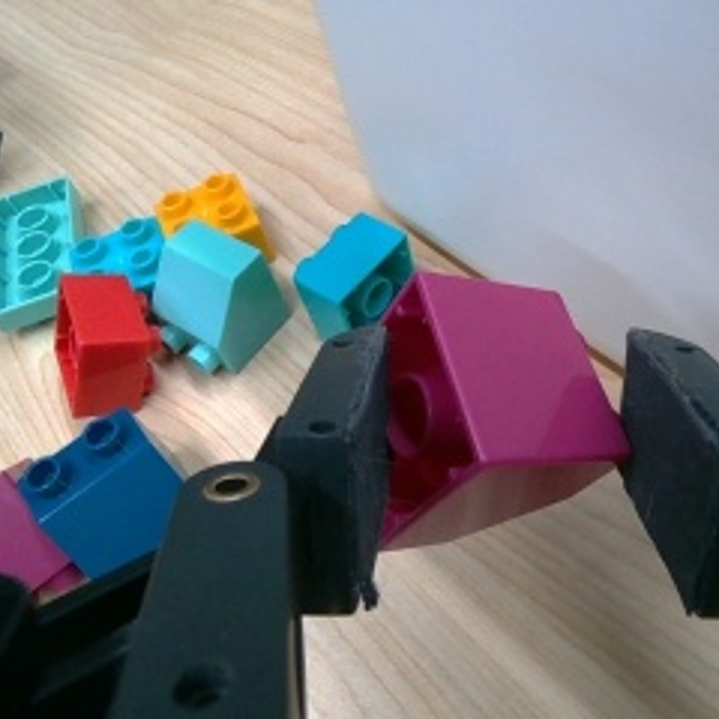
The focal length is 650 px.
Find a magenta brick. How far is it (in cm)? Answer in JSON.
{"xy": [495, 396], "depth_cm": 9.2}
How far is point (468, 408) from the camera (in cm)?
8.9
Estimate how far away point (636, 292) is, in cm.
15.3
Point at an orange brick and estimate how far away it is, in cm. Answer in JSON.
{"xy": [214, 208], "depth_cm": 22.7}
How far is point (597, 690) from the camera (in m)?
0.150
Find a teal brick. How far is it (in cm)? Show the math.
Location: (355, 274)
Opposite edges: (311, 316), (404, 231)
Size in the image = √((404 - 311)² + (316 - 231)²) = 126 px
Physical size ≈ 3.8 cm
Distance = focal length × physical size / size in the image = 650 × 3.8 / 126 = 19.6 cm
